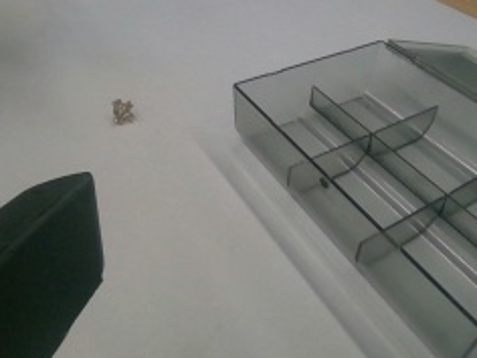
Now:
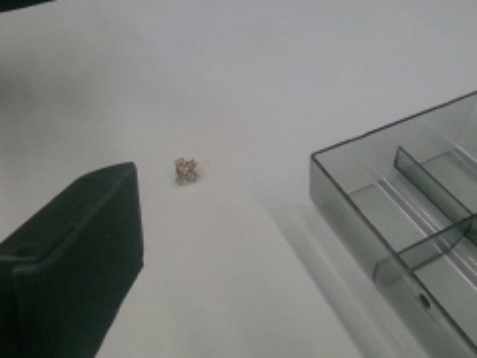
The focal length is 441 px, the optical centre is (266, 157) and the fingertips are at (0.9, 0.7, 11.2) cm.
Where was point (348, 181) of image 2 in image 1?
[269, 110]
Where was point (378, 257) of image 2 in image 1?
[292, 162]
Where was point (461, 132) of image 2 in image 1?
[369, 78]
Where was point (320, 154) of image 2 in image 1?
[242, 84]
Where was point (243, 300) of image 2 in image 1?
[175, 210]
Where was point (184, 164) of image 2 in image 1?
[121, 105]
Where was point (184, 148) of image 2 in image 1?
[121, 95]
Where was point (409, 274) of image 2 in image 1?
[314, 166]
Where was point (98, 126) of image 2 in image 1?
[36, 80]
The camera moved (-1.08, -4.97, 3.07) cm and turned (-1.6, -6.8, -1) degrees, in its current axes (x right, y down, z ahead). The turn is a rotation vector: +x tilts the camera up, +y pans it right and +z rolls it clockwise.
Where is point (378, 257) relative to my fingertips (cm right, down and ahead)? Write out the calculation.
In image 1: (292, 162)
Lens distortion: small
Corrected for the turn = (292, 162) rotated by (1.6, 6.8, 1) degrees = (345, 151)
Disparity in y = 151 − 257 = -106 px
Pixels from centre = 151 − 157 = -6 px
Depth = (focal length × move down − pixels from centre × move ahead) ÷ disparity = (441 × (-4.97) − (-6) × 3.07) ÷ (-106) = (-2191.77 − (-18.42)) ÷ (-106) = -2173.35 ÷ (-106) = 20.5 cm
Right of the camera = (x − centre x) × depth ÷ focal length = (378 − 266) × 20.5 ÷ 441 = 5.2 cm
Down from the camera = (y − centre y) × depth ÷ focal length = (257 − 157) × 20.5 ÷ 441 = 4.6 cm
Offset = (right, down, depth) − fingertips = (5.2, 4.6, 20.5) − (0.9, 0.7, 11.2) = (4.3, 3.9, 9.3) cm
If I closed now, would that point be between the fingertips? no
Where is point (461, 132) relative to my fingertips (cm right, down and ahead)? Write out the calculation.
In image 1: (369, 78)
Lens distortion: small
Corrected for the turn = (369, 78) rotated by (1.6, 6.8, 1) degrees = (428, 64)
Disparity in y = 64 − 132 = -68 px
Pixels from centre = 64 − 157 = -93 px
Depth = (focal length × move down − pixels from centre × move ahead) ÷ disparity = (441 × (-4.97) − (-93) × 3.07) ÷ (-68) = (-2191.77 − (-285.51)) ÷ (-68) = -1906.26 ÷ (-68) = 28.0 cm
Right of the camera ≈ 12.5 cm
Down from the camera ≈ -1.6 cm
Offset = (right, down, depth) − fingertips = (12.5, -1.6, 28.0) − (0.9, 0.7, 11.2) = (11.6, -2.3, 16.8) cm
If I closed now, would that point be between the fingertips? no
